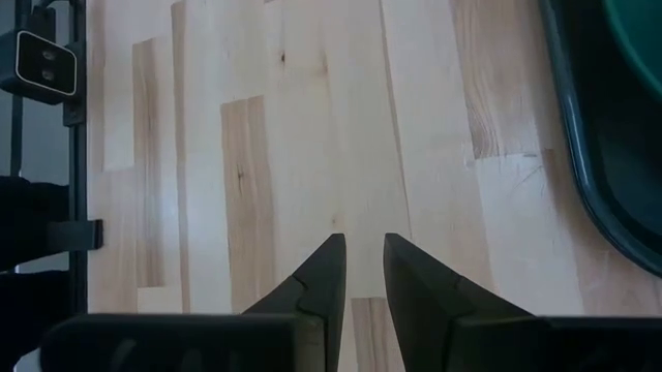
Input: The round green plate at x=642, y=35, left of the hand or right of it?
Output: Right
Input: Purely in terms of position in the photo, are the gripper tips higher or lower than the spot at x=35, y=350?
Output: Higher
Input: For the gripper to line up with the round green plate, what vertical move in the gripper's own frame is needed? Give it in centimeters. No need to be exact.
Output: Up by 7 cm
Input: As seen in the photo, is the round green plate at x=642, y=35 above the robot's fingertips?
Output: Yes
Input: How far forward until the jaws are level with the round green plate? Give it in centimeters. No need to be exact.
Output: 10 cm
